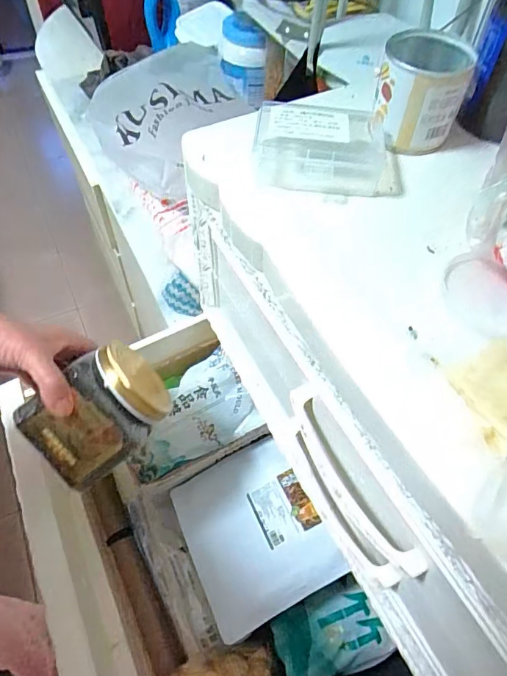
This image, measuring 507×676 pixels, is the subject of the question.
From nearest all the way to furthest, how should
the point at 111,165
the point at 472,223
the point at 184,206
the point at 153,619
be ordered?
the point at 472,223
the point at 153,619
the point at 184,206
the point at 111,165

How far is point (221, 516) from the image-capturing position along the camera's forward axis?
0.51 metres

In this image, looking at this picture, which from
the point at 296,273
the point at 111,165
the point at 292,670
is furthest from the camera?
the point at 111,165

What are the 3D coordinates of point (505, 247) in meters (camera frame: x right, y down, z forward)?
(0.152, -0.054, 0.277)

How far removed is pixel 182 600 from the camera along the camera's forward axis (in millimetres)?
556

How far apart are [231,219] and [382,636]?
45.3cm

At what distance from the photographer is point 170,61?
87.5 centimetres

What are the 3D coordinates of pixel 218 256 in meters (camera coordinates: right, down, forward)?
(-0.033, -0.078, 0.439)

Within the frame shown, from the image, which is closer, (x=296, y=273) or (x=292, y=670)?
(x=296, y=273)

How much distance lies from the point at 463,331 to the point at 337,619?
0.38 meters

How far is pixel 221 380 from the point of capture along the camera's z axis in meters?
0.55

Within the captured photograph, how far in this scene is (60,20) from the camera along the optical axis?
133.7cm

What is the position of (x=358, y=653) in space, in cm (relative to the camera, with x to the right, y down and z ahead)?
(10.9, 32.9, 47.7)

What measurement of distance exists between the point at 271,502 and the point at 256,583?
0.274 feet

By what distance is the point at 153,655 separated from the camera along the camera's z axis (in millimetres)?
514

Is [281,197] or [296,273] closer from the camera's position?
[296,273]

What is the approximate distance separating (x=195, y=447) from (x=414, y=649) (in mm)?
288

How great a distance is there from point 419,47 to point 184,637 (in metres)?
0.64

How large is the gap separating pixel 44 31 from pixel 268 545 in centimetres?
174.2

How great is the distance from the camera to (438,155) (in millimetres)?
386

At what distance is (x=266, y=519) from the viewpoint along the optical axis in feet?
1.65

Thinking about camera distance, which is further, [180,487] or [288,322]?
[180,487]

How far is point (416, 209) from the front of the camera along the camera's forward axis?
347 mm
